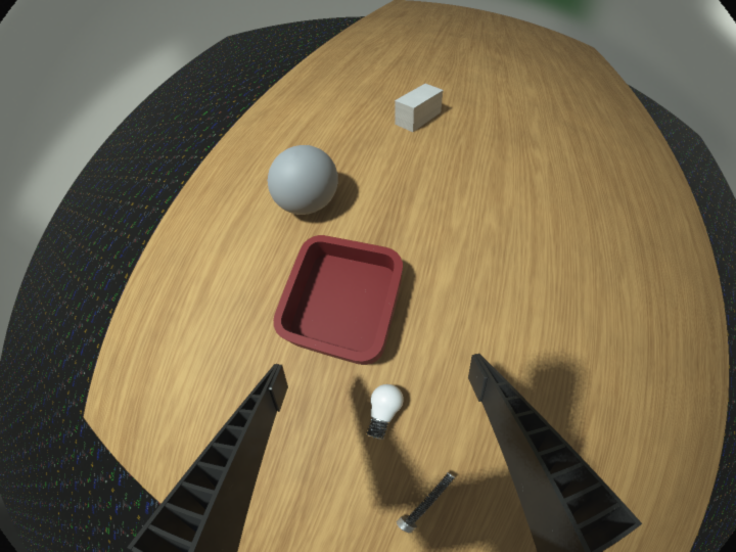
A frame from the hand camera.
nearer the camera, the block seen at [418, 106] or the tray seen at [340, 299]	The tray
the ball seen at [303, 179] distance to camera	215 mm
larger camera distance the spot at [332, 389] or the bulb seen at [383, 409]	The spot at [332, 389]
